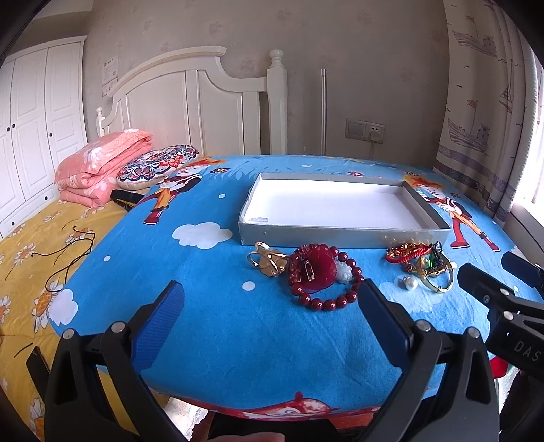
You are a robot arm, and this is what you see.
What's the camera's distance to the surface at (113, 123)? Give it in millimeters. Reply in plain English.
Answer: I'd estimate 1096 mm.
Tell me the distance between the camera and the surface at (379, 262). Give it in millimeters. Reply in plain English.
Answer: 219 mm, roughly.
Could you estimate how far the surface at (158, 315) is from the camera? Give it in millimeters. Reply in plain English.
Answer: Depth: 79 mm.
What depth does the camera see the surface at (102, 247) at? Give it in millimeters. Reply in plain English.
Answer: Close to 251 mm.
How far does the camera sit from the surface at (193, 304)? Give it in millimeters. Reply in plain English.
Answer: Maybe 180 mm.
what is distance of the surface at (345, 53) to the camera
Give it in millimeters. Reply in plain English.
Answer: 618 mm from the camera.
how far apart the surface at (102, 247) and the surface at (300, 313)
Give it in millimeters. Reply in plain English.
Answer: approx 307 mm
